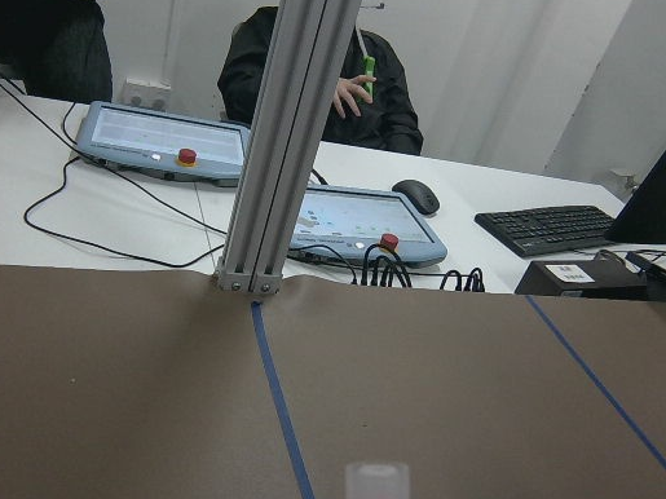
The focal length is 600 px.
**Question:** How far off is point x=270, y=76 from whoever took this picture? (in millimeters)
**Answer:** 526

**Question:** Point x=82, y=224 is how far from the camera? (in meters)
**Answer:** 0.862

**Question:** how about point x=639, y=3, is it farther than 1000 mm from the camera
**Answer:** yes

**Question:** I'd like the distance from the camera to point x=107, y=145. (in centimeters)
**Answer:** 101.4

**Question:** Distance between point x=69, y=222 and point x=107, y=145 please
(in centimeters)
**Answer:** 20.9

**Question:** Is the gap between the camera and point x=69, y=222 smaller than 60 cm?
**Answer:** no

